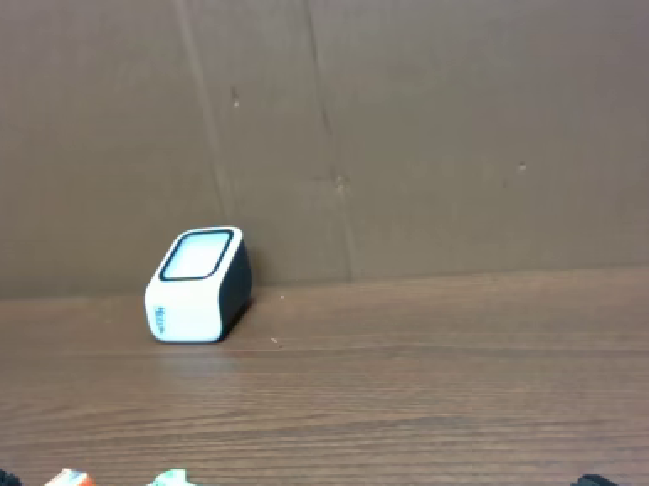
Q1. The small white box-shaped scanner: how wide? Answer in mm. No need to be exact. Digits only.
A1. 113

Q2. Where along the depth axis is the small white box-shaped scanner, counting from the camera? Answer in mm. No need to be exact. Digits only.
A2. 561

